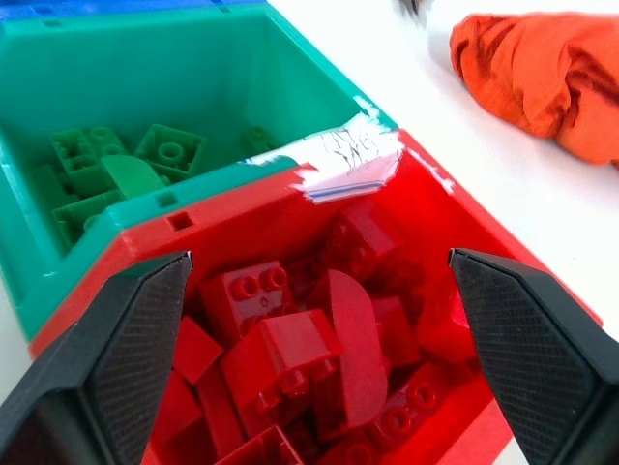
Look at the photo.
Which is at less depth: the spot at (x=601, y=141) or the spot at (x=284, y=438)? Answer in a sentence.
For the spot at (x=601, y=141) versus the spot at (x=284, y=438), closer to the camera is the spot at (x=284, y=438).
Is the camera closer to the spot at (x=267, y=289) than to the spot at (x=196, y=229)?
No
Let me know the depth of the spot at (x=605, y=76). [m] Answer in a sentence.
The estimated depth of the spot at (x=605, y=76) from the camera is 0.325 m.
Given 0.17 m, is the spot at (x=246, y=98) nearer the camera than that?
No
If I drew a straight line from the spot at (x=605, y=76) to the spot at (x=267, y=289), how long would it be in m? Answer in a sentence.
Measured in 3D, the distance from the spot at (x=605, y=76) to the spot at (x=267, y=289) is 0.360 m.
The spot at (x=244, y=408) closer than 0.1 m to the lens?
No
